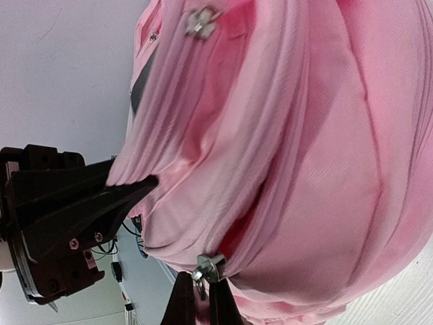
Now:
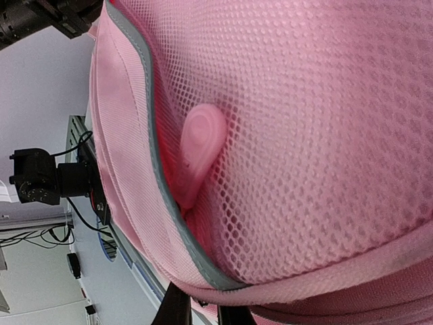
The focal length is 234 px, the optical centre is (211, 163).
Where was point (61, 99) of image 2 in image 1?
[104, 144]
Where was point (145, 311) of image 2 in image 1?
[166, 291]
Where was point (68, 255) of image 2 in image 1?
[112, 263]
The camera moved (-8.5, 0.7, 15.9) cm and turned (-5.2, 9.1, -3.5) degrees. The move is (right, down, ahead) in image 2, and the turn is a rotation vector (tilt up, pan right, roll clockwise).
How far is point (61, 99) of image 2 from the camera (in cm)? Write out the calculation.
Match in image 1: (104, 144)
Lens distortion: too large to triangulate
Depth by eye: about 44.9 cm
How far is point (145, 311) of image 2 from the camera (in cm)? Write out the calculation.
Match in image 1: (166, 291)
Lens distortion: too large to triangulate
Depth by eye: about 29.2 cm
